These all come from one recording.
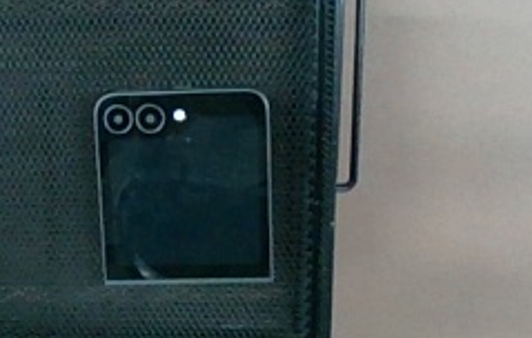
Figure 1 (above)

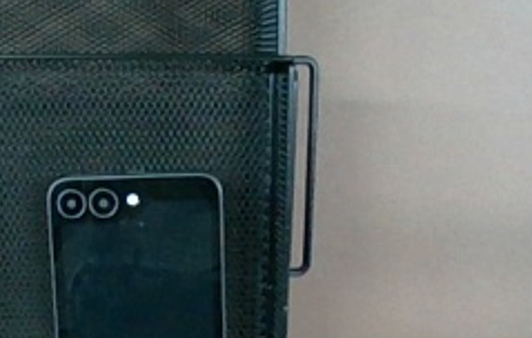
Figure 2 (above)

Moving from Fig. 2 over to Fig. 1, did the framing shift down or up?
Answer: down
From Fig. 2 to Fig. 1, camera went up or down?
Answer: down
